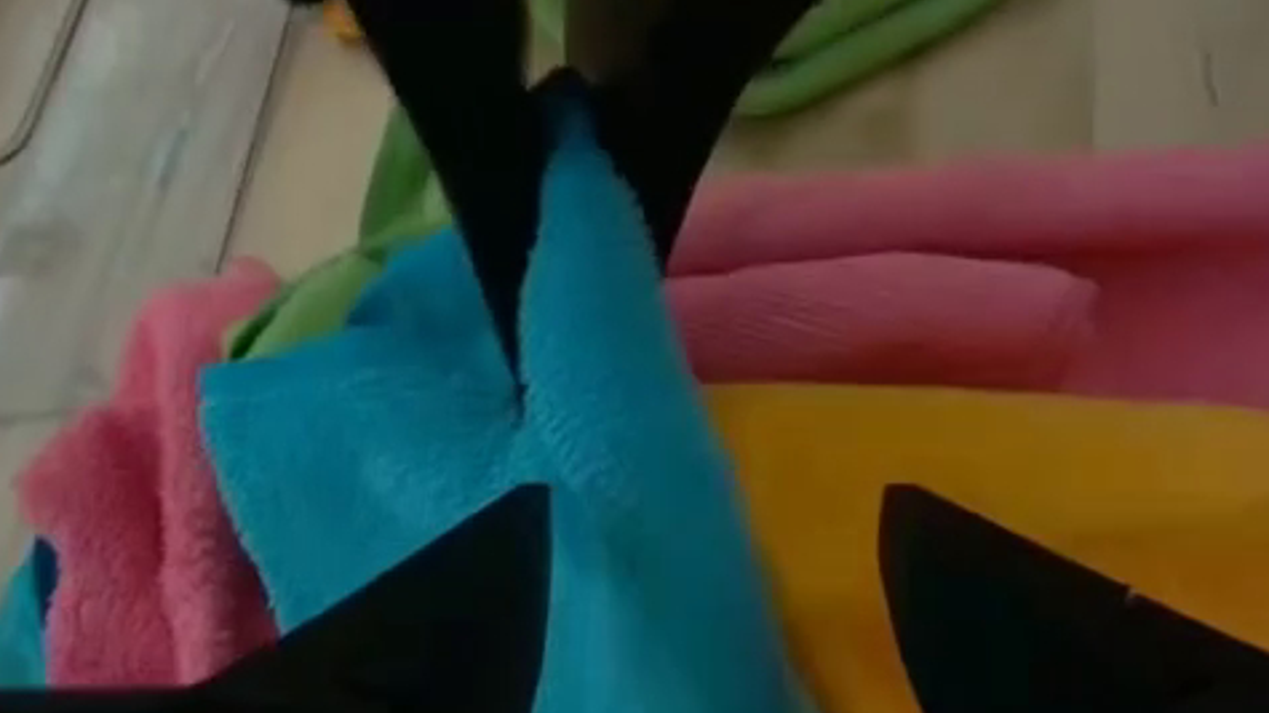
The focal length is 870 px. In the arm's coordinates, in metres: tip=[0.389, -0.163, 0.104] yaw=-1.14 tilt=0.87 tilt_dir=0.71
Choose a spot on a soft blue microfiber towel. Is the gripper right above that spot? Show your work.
Soft blue microfiber towel: pixel (653, 602)
Where the gripper would land: (730, 532)
Error right in the image ~ -0.010 m
Error up in the image ~ -0.007 m
Image right, in the arm's axes = (cos(yaw), sin(yaw)) = (cos(-1.14), sin(-1.14)) = (0.418, -0.909)
Image up, in the arm's axes = (-sin(yaw), cos(yaw)) = (0.909, 0.418)
Move = error right * image right + error up * image up = -0.010 * (0.418, -0.909) + (-0.007) * (0.909, 0.418) = (-0.011, 0.006) m
Target = tip + move = (0.389, -0.163) + (-0.011, 0.006) = (0.378, -0.157) m
Length of the move = sqrt((-0.011)**2 + 0.006**2) = 0.013 m
Lined up (within 0.02 m)? 0.013 < 0.02, so yes
